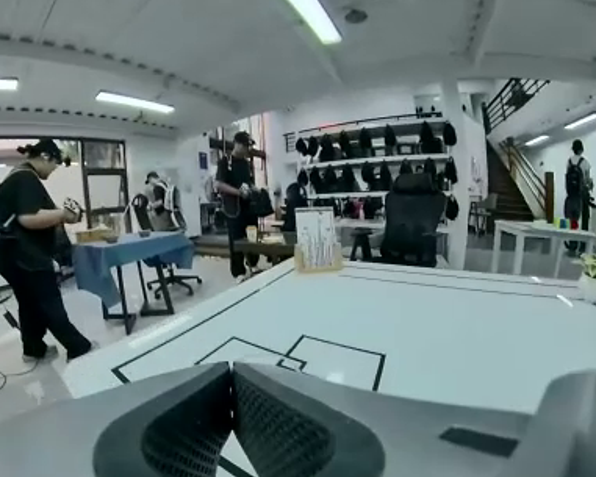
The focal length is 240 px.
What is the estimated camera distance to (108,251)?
118.0 centimetres

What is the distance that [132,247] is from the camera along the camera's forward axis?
135.9 cm

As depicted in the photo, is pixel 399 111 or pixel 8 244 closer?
pixel 8 244

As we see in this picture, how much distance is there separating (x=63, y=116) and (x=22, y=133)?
30.46 inches

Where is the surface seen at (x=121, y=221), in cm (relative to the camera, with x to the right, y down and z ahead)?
(-366.1, -40.7, 404.2)

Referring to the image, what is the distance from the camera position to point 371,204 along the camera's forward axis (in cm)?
315.5

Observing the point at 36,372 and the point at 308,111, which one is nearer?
the point at 36,372

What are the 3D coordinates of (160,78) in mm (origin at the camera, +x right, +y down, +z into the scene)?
(-1736, -2258, 2522)

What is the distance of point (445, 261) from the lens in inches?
120.15

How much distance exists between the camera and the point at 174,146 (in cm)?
482.0

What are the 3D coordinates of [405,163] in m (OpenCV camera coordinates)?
(1.316, -0.886, 2.824)

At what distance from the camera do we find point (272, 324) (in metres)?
0.300

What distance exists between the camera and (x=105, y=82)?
2.207 metres

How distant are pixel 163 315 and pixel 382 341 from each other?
2165 millimetres

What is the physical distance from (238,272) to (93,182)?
11.702 ft

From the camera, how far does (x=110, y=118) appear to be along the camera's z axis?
332.4 centimetres

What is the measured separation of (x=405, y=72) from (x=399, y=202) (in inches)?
96.44

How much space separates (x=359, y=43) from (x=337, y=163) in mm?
1600

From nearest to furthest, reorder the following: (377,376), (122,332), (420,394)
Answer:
(420,394), (377,376), (122,332)

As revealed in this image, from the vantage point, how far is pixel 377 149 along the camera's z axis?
304.0 cm

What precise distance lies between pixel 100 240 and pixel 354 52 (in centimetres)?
375.0

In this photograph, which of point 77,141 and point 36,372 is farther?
point 77,141

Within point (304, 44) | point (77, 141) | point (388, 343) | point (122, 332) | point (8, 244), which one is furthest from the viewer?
point (77, 141)
